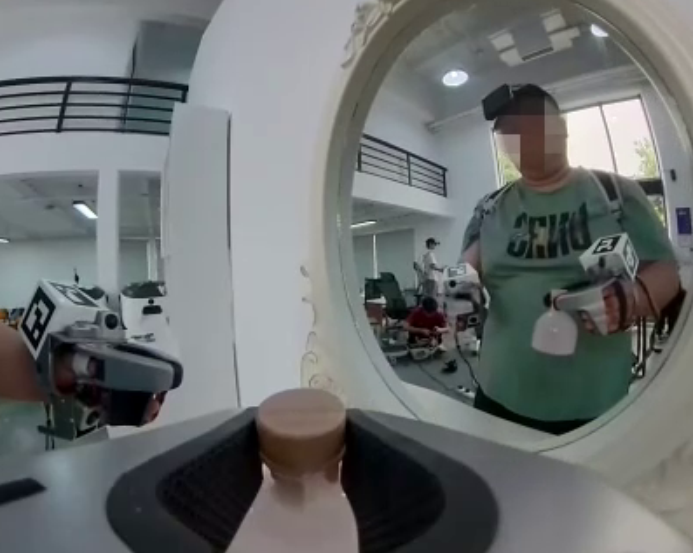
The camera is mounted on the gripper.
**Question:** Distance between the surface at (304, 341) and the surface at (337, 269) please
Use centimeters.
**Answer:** 18.6

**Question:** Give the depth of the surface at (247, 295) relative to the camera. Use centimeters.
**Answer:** 89.1

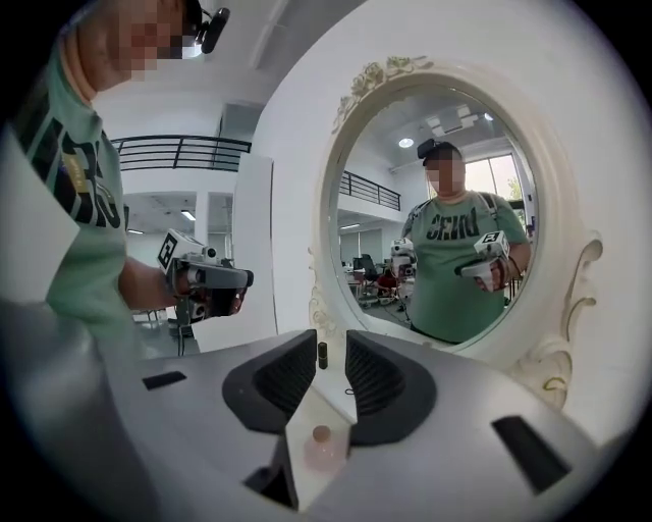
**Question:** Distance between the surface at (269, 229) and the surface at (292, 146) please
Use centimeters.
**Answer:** 60.7

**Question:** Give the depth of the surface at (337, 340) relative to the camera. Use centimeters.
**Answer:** 42.8

